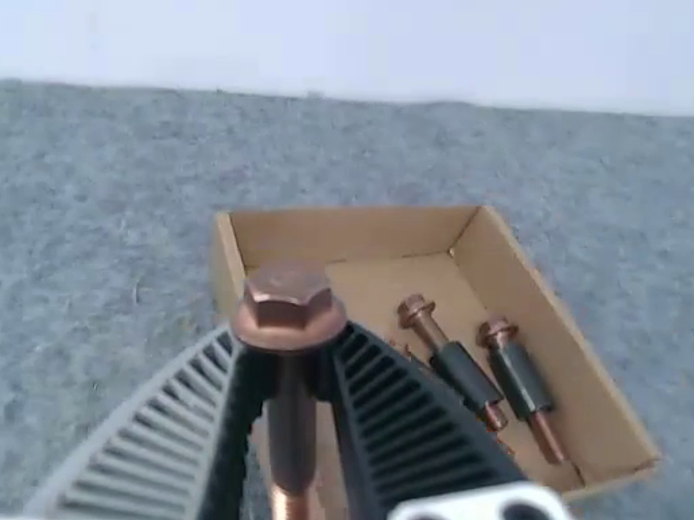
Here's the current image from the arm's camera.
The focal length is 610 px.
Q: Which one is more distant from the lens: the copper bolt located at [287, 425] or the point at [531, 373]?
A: The point at [531, 373].
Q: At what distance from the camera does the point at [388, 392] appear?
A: Approximately 9.9 centimetres.
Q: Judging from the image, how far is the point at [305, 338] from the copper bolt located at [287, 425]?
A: Approximately 2.5 centimetres.
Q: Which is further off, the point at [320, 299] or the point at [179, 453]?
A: The point at [320, 299].
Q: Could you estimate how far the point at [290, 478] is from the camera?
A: Approximately 13.9 centimetres.
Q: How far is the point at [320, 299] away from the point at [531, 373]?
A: Approximately 24.4 centimetres.
